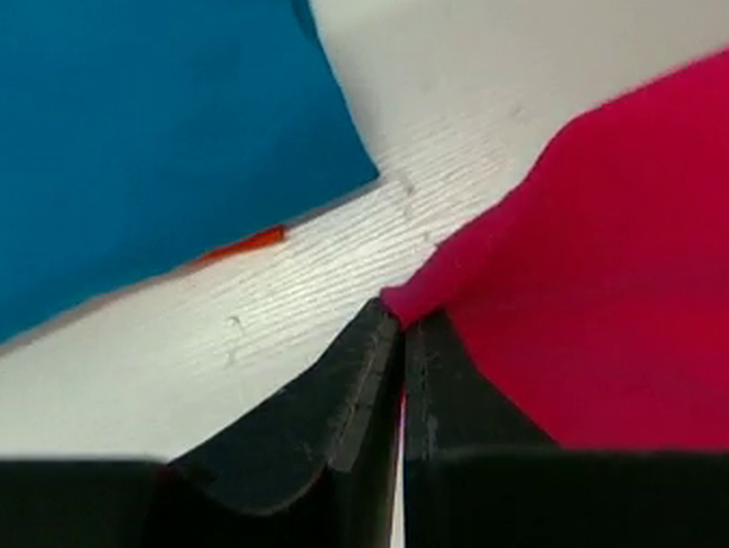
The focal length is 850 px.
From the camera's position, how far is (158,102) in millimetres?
332

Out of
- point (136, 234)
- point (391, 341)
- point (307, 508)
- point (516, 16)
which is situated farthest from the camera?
point (516, 16)

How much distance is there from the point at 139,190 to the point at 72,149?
3.0 centimetres

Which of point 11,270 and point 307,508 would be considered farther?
point 11,270

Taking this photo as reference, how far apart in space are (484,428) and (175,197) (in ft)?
0.86

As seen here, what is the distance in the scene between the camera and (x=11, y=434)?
0.39 m

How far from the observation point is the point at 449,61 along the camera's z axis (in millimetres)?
373

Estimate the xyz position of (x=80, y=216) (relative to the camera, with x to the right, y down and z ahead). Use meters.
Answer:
(-0.108, -0.022, 0.333)

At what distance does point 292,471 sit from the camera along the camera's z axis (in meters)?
0.08

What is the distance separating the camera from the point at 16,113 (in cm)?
33.5

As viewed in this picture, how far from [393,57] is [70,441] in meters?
0.22

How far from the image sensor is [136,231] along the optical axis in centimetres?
33.3

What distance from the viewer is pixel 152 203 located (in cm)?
33.3

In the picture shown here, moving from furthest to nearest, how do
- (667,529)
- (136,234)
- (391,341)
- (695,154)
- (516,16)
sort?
1. (516,16)
2. (136,234)
3. (695,154)
4. (391,341)
5. (667,529)

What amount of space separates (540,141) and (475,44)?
0.05m

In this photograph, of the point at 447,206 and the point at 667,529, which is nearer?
the point at 667,529

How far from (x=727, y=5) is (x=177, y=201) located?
25.7 cm

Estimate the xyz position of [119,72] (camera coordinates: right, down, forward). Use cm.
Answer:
(-9.5, -7.9, 33.2)

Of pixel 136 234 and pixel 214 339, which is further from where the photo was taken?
pixel 214 339

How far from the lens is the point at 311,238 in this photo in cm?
37.9

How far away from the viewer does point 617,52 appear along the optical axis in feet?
1.21

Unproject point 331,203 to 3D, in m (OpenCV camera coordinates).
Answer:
(-0.014, -0.032, 0.378)

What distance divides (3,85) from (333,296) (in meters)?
0.16
